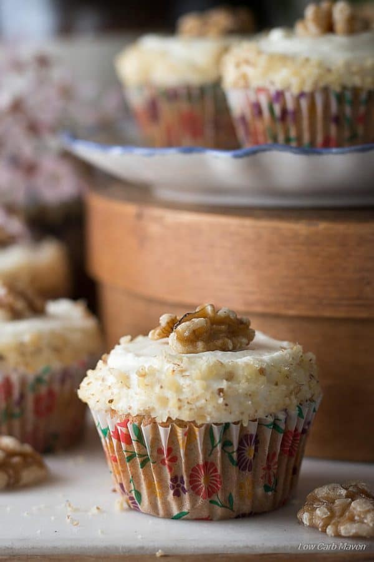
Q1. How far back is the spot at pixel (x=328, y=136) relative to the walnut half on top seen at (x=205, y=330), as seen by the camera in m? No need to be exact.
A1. Around 0.06 m deeper.

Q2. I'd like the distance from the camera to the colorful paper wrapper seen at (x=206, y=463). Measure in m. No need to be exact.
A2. Looks like 0.38 m.

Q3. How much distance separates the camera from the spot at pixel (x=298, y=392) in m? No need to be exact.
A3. About 0.39 m.

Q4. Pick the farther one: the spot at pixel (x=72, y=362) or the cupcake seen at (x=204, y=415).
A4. The spot at pixel (x=72, y=362), it's more distant.

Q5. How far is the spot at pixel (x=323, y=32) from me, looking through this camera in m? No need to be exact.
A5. Roughly 0.45 m from the viewpoint.

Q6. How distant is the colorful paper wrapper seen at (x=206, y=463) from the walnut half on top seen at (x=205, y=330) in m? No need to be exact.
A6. That's roughly 0.04 m.

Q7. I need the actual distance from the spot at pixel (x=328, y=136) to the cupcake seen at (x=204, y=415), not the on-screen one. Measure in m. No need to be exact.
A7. It's about 0.12 m.

